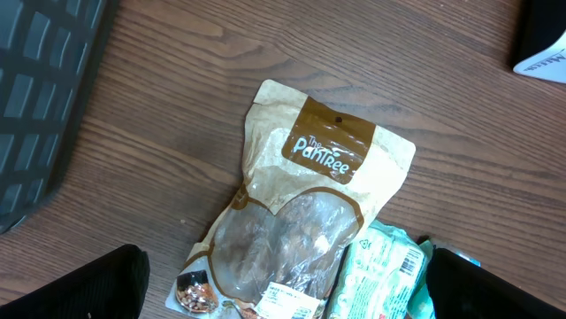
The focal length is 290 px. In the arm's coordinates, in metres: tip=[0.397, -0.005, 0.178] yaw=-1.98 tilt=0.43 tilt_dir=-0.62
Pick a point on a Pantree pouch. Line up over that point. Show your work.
Pantree pouch: pixel (327, 163)
Spot straight below the gripper: (266, 194)
Offset right in the image ~ 0.054 m
Offset up in the image ~ 0.026 m
Image right, in the arm's axes = (cos(yaw), sin(yaw)) = (cos(-1.98), sin(-1.98)) = (-0.398, -0.917)
Image up, in the arm's axes = (-sin(yaw), cos(yaw)) = (0.917, -0.398)
Move = offset right * image right + offset up * image up = 0.054 * (-0.398, -0.917) + 0.026 * (0.917, -0.398) = (0.002, -0.060) m
New position = tip + move = (0.397, -0.005) + (0.002, -0.060) = (0.399, -0.065) m
Distance to move = sqrt(0.002**2 + (-0.060)**2) = 0.060 m
Lined up to begin with (within 0.02 m)? 0.060 >= 0.02, so no
